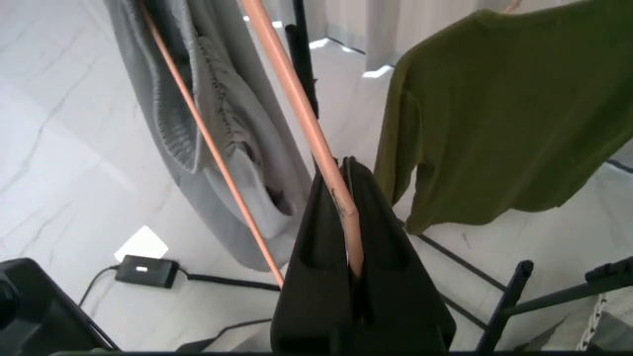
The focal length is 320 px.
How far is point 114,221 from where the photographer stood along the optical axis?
51.86 inches

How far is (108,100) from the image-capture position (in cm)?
171.1

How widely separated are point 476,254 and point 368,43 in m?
1.000

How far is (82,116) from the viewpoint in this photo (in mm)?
1658

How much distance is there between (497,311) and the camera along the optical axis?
1.003 m

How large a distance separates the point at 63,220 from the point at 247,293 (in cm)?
87.7

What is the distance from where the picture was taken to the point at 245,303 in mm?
1105

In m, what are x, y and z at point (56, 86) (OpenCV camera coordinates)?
(-1.452, -0.521, 1.798)

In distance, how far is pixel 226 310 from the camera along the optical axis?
1098mm

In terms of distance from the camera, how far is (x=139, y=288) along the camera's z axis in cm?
115.9

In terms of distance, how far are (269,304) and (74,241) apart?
851 millimetres

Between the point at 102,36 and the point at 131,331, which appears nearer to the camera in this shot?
the point at 131,331

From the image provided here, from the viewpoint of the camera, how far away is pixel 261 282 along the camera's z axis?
1.139 m

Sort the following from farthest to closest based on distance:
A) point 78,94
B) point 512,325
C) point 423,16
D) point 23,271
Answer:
point 78,94 > point 423,16 > point 512,325 > point 23,271

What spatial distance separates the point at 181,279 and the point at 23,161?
1.077 m

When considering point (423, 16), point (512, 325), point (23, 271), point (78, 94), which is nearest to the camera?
point (23, 271)

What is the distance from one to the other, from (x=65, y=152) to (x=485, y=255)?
1.890 metres

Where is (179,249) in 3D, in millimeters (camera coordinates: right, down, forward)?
(-511, 277, 1229)

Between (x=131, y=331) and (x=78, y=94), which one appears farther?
(x=78, y=94)

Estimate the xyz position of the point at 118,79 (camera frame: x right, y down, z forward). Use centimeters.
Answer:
(-109.8, -55.8, 179.6)

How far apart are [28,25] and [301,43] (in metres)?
2.550

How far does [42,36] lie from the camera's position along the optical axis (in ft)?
6.831
